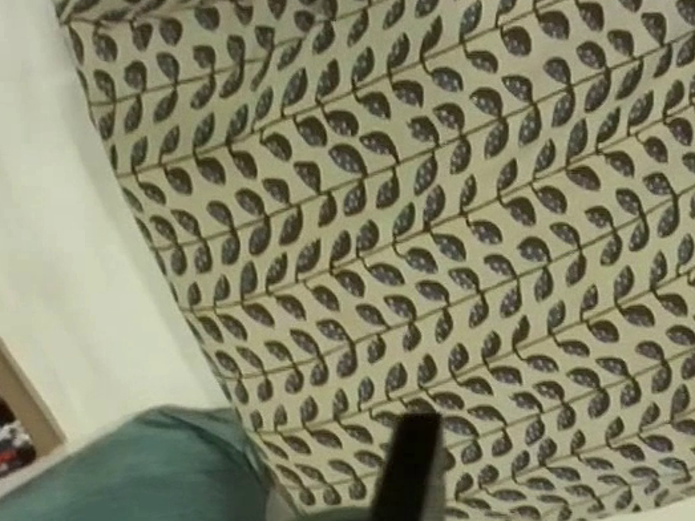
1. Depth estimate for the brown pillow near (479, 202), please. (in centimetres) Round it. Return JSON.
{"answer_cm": 54}
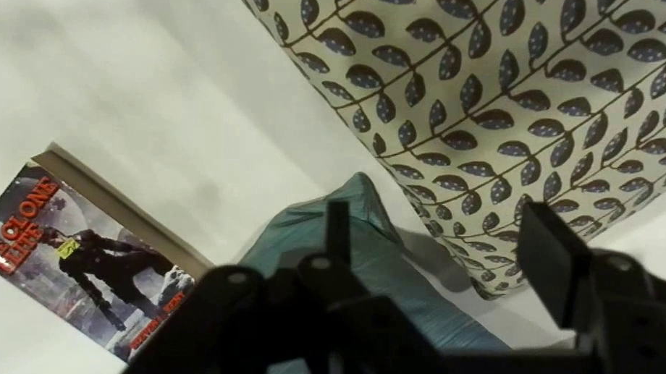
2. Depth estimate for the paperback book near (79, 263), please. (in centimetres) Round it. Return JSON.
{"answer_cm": 44}
